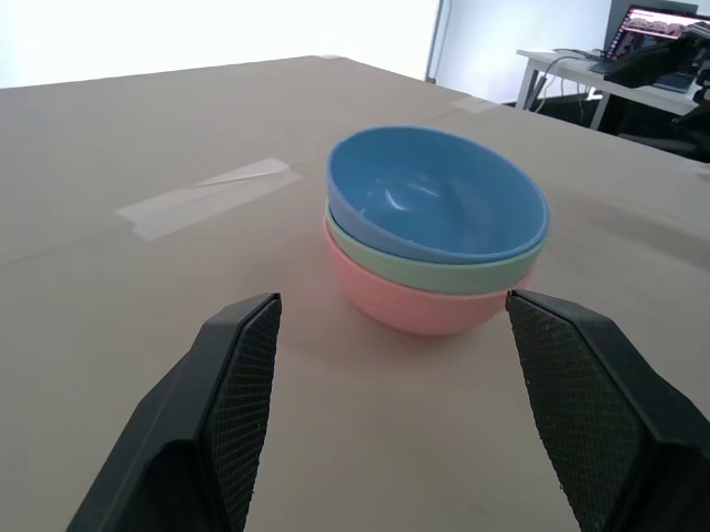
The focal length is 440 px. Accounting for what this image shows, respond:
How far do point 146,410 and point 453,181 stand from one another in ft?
0.93

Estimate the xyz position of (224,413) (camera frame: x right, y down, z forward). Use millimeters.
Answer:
(-19, 22, 65)

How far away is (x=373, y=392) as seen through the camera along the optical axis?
238 mm

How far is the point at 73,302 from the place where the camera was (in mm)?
274

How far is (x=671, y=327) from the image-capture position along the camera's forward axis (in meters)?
0.31

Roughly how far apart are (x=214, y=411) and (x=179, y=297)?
0.793 feet

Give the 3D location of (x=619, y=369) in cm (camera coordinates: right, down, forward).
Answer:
(4.0, 1.5, 6.6)

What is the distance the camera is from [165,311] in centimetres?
27.3

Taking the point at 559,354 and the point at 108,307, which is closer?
the point at 559,354

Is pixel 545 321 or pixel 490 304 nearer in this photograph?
pixel 545 321

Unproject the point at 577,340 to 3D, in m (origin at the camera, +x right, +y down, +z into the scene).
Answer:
(0.037, 0.012, 0.073)

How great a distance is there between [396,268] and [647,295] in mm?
243

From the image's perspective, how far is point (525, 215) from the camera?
267 millimetres

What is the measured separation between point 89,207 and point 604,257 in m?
0.44

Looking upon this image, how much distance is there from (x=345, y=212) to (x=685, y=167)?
0.62 metres

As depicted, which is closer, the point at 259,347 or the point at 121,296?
the point at 259,347

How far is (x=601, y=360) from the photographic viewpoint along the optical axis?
0.222 feet

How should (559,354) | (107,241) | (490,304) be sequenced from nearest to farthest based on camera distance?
(559,354) → (490,304) → (107,241)

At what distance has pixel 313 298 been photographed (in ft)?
0.97

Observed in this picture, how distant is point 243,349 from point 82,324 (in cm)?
23.6

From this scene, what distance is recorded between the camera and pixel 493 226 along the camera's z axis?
293 mm

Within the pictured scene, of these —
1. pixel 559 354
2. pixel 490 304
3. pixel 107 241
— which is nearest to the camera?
pixel 559 354

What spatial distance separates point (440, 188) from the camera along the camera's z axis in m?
0.32
